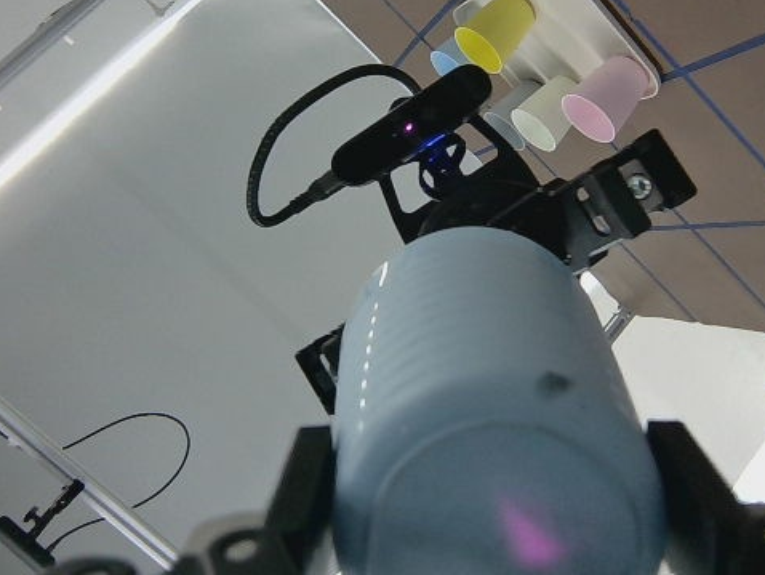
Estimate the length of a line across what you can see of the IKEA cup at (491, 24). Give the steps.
Actual size: about 6.6 cm
Endpoints: (476, 13), (519, 44)
Size in pixels = sqrt((519 - 476)^2 + (44 - 13)^2) = 53 px
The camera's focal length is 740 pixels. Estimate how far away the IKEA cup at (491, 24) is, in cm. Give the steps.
Distance from the camera = focal length * actual size / size in pixels = 740 * 6.6 / 53 = 92.2 cm
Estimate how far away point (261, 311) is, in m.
2.430
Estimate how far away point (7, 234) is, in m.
2.260
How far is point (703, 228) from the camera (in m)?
1.081
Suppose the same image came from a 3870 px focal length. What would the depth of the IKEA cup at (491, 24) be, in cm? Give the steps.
Distance from the camera = focal length * actual size / size in pixels = 3870 * 6.6 / 53 = 481.9 cm
